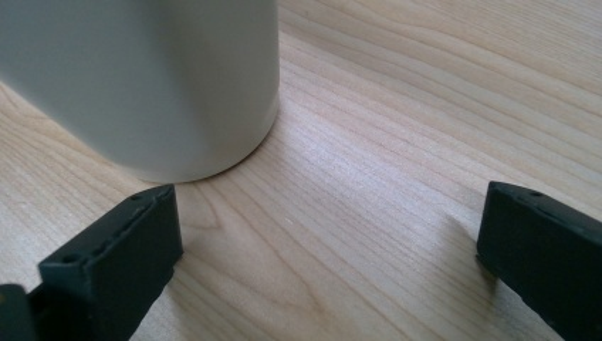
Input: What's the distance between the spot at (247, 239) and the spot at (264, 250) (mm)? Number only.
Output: 7
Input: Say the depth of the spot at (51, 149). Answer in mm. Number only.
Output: 116
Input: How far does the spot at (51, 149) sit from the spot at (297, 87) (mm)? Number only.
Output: 98
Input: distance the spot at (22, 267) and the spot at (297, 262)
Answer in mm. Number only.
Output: 87
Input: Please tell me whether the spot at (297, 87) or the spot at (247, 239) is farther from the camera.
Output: spot at (297, 87)
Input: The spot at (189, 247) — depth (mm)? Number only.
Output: 100
